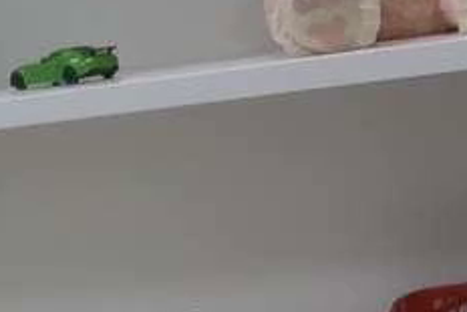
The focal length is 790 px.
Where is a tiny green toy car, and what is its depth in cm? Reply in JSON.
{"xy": [69, 65], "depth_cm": 52.6}
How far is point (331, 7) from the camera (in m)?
0.465
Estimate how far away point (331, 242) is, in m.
0.721
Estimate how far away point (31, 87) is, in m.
0.542
